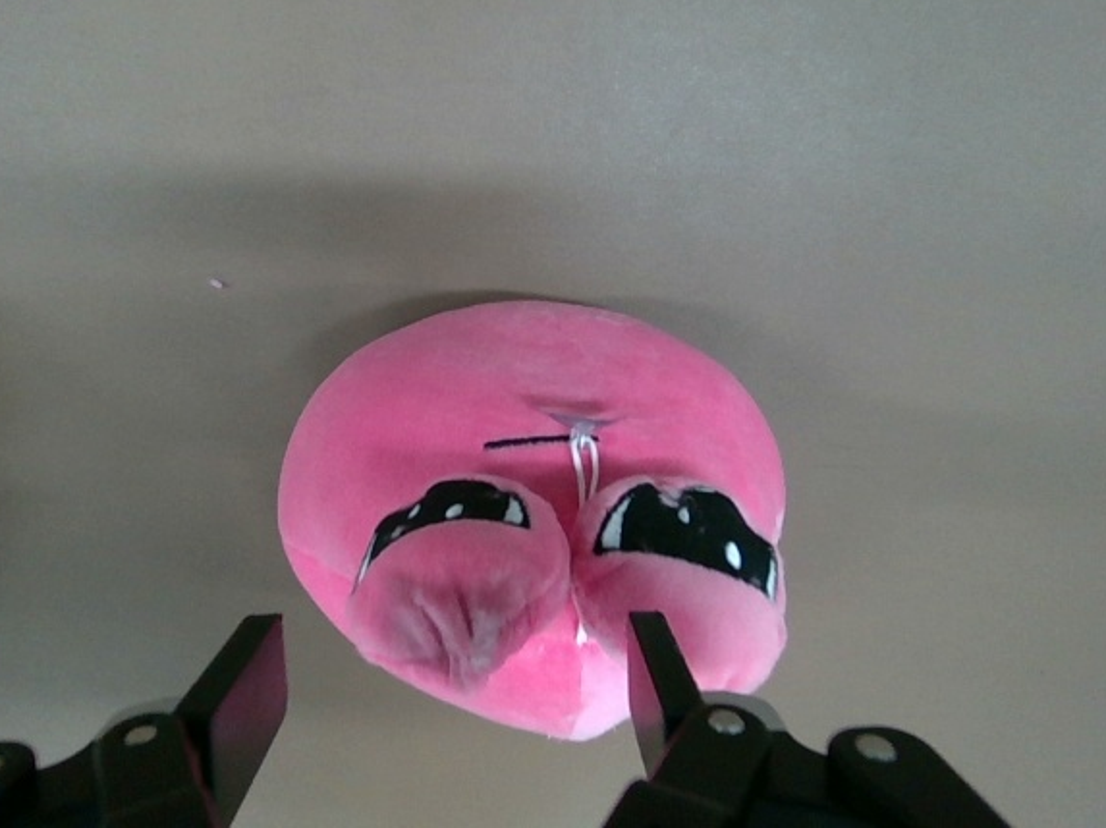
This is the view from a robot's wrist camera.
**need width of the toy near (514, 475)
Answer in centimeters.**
17 cm.

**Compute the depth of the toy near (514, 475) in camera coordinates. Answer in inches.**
9 in.

